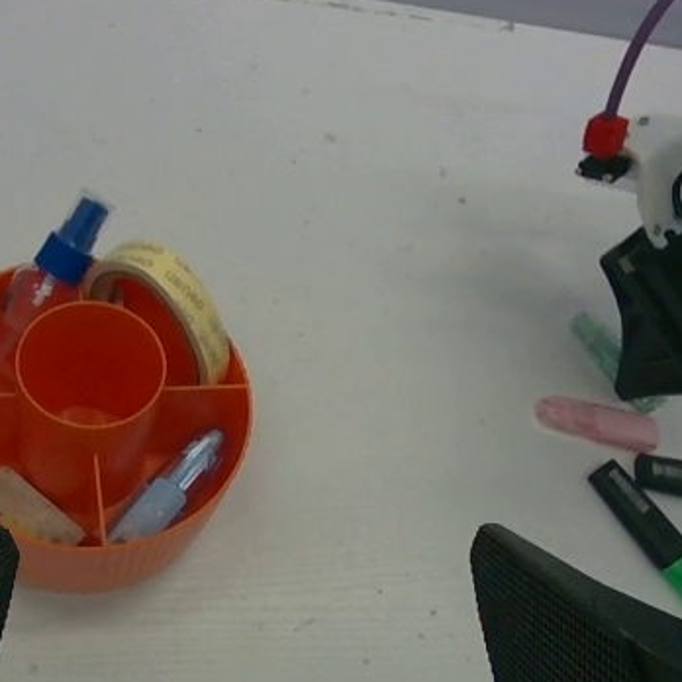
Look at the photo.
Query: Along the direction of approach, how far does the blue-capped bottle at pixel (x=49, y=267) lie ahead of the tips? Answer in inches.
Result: Roughly 8.2in.
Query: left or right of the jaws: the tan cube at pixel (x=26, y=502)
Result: Left, I think.
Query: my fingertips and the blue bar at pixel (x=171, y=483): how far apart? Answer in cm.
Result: Estimated at 22.9cm.
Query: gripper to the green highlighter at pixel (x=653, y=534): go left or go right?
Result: Right for the green highlighter at pixel (x=653, y=534).
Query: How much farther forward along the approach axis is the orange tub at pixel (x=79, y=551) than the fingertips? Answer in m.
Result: 0.098m or so.
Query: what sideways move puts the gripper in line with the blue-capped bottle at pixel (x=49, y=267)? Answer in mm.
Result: My estimate is 92mm to the left.
